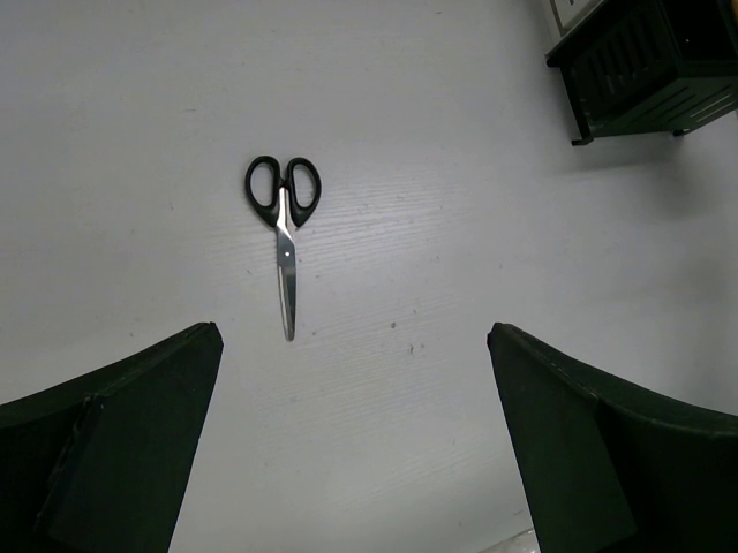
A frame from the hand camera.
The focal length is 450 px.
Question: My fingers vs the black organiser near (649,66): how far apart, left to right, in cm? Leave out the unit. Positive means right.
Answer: +26.3

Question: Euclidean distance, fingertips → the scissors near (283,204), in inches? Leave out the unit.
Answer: 10.2

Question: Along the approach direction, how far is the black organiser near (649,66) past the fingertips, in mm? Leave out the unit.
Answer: 333

